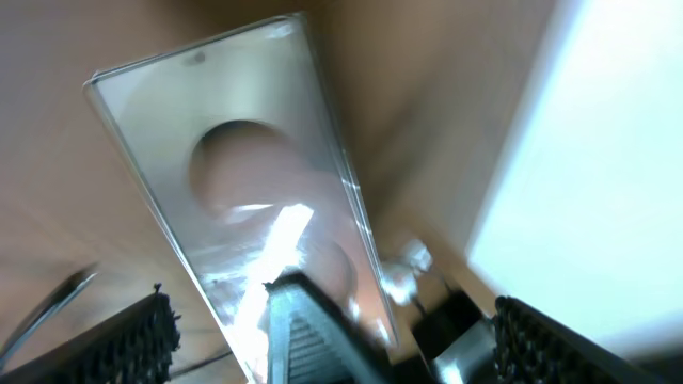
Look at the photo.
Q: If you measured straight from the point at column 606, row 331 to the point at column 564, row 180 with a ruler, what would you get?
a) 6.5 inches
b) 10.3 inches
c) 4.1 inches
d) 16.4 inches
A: d
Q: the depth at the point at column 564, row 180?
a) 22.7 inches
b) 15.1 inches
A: a
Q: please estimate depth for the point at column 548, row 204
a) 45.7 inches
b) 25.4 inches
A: b
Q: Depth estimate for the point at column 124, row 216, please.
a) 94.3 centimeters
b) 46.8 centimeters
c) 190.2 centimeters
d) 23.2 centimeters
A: d
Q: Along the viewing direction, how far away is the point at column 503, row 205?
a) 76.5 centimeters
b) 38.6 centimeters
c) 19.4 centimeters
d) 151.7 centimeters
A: a
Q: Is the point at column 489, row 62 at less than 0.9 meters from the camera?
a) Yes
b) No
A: a
